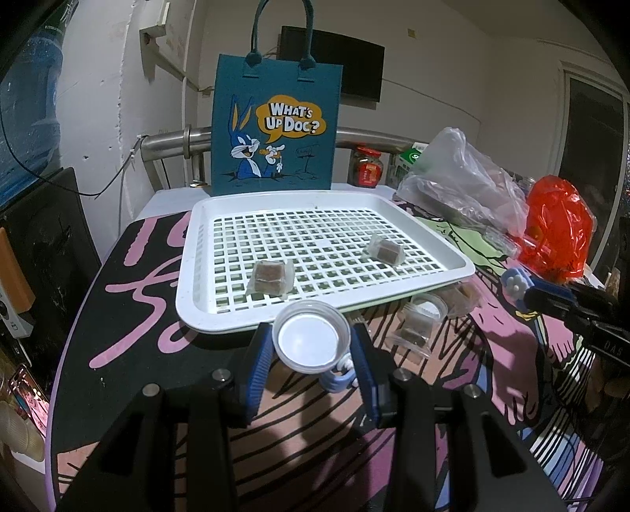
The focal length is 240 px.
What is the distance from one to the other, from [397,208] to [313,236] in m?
0.17

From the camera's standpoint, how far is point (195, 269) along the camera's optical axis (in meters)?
0.20

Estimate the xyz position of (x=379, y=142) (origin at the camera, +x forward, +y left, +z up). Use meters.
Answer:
(0.607, -0.192, 0.351)

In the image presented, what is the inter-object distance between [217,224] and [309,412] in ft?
0.90

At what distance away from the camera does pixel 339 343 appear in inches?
5.19

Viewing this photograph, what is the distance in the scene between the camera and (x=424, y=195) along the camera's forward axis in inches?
18.76

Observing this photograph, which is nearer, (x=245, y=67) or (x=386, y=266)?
(x=386, y=266)

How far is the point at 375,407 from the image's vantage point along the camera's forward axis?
6.8 cm

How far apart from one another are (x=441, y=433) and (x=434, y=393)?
94 mm

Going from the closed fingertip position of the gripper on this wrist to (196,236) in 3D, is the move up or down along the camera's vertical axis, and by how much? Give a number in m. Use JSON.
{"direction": "up", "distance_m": 0.067}

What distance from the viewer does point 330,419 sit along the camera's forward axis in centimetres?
13.7

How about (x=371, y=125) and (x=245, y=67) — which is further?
(x=371, y=125)

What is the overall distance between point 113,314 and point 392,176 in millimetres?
706

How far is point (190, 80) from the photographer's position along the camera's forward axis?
0.81 m

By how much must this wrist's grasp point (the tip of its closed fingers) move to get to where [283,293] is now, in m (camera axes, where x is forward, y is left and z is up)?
(0.084, 0.025, 0.010)

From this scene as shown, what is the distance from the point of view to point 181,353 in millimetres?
162

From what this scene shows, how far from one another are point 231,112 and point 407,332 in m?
0.46

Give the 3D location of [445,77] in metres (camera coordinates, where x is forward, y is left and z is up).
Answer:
(1.431, -1.204, 1.701)

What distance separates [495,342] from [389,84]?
196.0cm

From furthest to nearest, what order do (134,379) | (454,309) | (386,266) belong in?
(386,266)
(454,309)
(134,379)

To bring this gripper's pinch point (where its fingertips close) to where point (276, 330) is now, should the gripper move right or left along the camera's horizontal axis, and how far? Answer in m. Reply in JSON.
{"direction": "left", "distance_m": 0.020}

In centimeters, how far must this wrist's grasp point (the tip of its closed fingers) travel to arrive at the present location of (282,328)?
1.7

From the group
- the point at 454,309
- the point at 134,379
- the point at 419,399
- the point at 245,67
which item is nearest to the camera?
the point at 419,399

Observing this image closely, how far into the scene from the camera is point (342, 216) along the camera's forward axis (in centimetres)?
38.3

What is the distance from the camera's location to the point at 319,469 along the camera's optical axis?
0.349 feet

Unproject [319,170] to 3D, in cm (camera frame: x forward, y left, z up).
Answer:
(49.6, -1.5, 20.7)

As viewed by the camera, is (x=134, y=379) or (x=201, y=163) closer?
(x=134, y=379)
